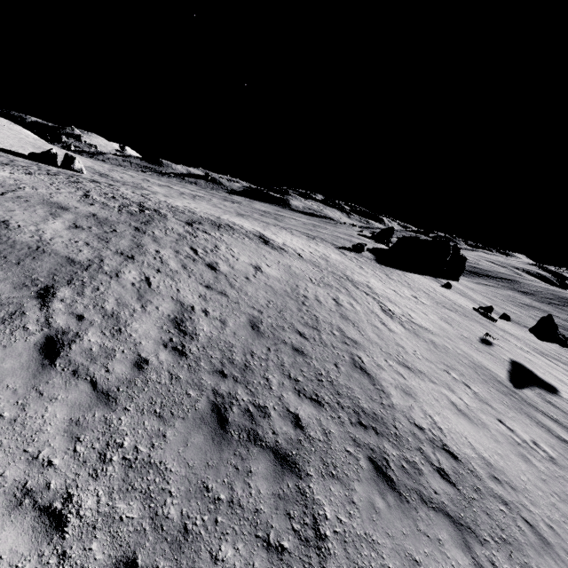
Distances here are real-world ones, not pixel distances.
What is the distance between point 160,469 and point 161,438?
60cm

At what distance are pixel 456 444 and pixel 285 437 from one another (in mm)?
5762

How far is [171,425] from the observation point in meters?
6.07

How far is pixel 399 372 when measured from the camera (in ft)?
37.3

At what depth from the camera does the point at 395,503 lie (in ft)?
20.3

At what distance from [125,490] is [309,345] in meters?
6.90

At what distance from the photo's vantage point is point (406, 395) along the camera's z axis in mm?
9984

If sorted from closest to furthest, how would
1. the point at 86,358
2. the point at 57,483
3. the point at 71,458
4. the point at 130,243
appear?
the point at 57,483 → the point at 71,458 → the point at 86,358 → the point at 130,243

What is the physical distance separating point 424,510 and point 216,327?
7252 millimetres

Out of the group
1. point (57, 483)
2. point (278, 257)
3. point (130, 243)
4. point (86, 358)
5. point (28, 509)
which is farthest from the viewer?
point (278, 257)

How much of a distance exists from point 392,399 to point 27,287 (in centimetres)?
1151

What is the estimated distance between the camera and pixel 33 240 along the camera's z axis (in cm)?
1034

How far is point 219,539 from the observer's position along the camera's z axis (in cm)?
464

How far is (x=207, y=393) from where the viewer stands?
7.09 m

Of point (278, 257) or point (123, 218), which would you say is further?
point (278, 257)

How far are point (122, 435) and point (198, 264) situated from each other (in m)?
9.05

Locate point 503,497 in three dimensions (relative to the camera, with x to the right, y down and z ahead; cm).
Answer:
(579, 563, 749)

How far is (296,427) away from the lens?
7074 mm

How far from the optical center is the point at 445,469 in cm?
755

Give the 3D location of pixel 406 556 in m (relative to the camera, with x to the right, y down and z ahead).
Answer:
(2.29, 5.10, 5.32)

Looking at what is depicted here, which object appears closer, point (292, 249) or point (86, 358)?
point (86, 358)

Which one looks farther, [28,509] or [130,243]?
[130,243]

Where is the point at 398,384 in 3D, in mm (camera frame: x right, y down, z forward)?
(4179, 3691, 10406)
